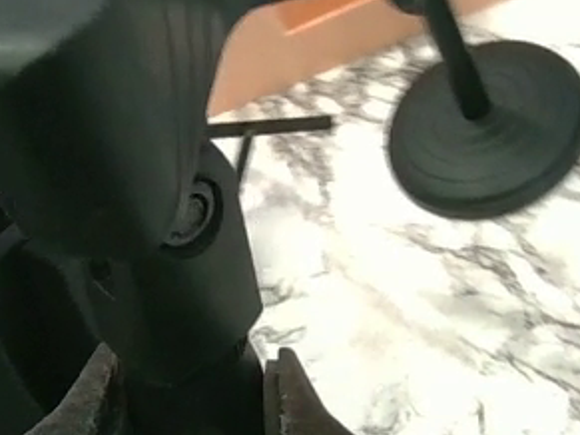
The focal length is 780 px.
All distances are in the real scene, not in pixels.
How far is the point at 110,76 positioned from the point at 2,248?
0.370ft

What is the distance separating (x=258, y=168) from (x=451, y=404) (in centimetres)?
20.7

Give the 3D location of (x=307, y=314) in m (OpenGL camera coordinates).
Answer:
(0.010, -0.055, -0.439)

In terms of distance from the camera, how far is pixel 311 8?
0.509 meters

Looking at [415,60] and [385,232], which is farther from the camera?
[415,60]

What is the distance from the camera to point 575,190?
408 mm

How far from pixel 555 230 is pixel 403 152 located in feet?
0.313

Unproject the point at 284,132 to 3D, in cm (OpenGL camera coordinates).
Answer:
(-0.4, 5.1, -48.3)

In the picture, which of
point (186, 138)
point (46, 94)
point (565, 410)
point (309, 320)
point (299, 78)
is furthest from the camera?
point (299, 78)

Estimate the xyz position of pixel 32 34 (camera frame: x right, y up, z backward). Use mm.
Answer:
(-19, 13, -58)

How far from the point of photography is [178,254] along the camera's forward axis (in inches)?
4.37

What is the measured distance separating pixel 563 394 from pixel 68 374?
0.841 ft

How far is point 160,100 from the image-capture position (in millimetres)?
71

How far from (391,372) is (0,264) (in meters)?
0.273

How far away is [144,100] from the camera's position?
0.222ft

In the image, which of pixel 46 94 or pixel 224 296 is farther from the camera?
pixel 224 296

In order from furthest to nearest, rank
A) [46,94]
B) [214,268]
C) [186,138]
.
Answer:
[214,268]
[186,138]
[46,94]

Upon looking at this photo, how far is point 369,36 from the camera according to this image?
20.03 inches

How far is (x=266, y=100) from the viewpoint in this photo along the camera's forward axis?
1.779 ft

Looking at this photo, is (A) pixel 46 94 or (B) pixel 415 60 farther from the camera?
(B) pixel 415 60

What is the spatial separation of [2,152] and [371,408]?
35.2 centimetres

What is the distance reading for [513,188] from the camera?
1.334 feet

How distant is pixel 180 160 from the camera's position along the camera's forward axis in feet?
0.256
